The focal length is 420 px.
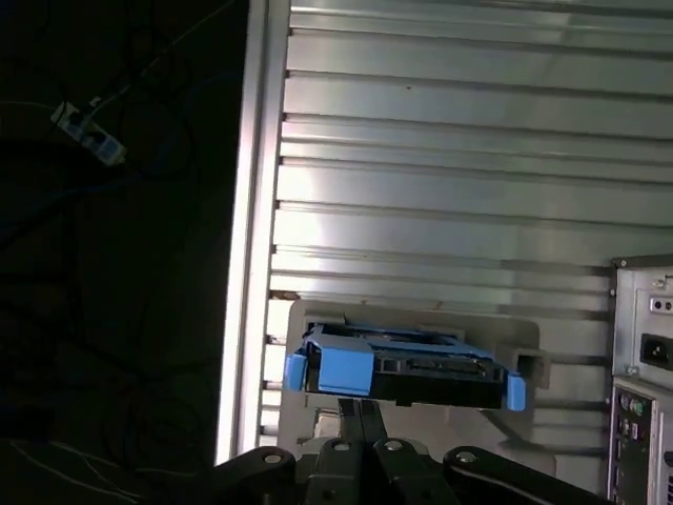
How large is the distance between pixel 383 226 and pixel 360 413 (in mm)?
239

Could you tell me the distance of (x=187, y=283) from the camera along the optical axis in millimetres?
1191

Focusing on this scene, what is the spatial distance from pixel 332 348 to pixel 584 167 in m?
0.305

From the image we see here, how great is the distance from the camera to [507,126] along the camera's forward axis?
37.2 cm

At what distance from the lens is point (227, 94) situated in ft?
3.999

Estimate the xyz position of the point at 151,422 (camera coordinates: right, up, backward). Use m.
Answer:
(-0.530, -0.471, -1.183)

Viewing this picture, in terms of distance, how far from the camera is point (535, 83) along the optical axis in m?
0.374

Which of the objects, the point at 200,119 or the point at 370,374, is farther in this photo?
the point at 200,119

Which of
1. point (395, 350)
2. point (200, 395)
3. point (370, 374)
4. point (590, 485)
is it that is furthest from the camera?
point (200, 395)

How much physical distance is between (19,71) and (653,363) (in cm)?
159.0

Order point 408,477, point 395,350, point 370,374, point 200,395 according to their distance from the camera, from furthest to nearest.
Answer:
point 200,395 > point 395,350 > point 370,374 > point 408,477

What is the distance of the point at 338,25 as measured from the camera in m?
0.376

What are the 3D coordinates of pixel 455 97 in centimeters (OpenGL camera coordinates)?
(10.8, 14.5, -37.4)

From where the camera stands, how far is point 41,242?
118.1 centimetres

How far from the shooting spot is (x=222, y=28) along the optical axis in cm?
122.9

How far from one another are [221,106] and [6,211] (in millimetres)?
685

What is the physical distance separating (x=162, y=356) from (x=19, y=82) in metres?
0.896

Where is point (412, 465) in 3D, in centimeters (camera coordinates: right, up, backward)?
(1.8, -5.0, -9.9)

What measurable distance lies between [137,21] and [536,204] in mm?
1319

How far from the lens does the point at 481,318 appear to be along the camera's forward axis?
0.361 m

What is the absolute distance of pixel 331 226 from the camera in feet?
1.213

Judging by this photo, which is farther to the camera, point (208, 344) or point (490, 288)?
point (208, 344)

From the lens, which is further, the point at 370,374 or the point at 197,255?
the point at 197,255
